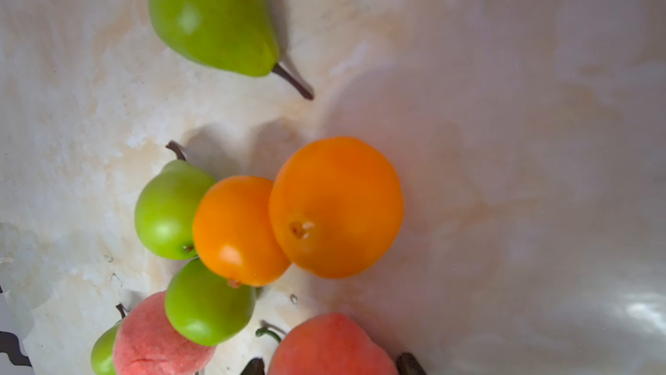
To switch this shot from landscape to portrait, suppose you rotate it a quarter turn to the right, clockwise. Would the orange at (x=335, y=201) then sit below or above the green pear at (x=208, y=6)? Below.
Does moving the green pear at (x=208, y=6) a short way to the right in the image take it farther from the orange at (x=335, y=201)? No.
